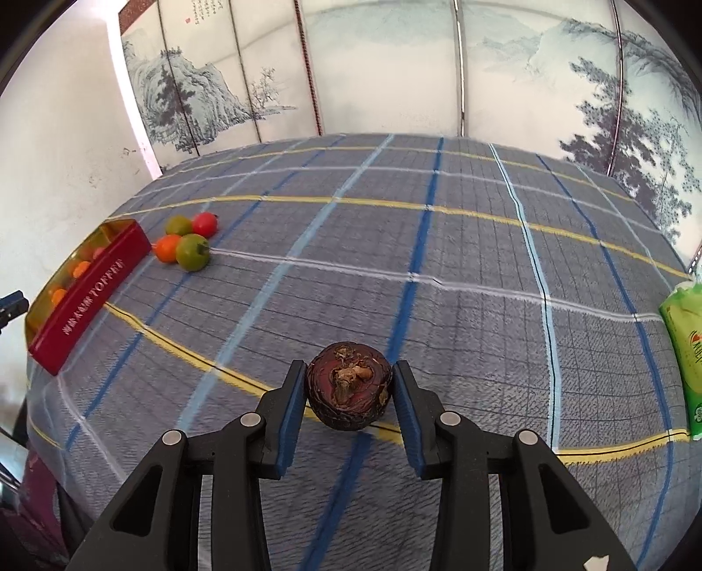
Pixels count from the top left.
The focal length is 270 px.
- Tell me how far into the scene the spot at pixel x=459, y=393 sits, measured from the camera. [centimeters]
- Approximately 13.0 cm
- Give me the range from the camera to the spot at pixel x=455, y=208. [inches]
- Approximately 10.1 in
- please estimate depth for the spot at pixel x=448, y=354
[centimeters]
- Approximately 14.8 cm
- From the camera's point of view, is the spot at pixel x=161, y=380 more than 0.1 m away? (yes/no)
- Yes
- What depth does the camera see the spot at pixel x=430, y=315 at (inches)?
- Approximately 6.6 in
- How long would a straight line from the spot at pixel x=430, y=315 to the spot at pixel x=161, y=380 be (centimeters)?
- Approximately 19.5 cm
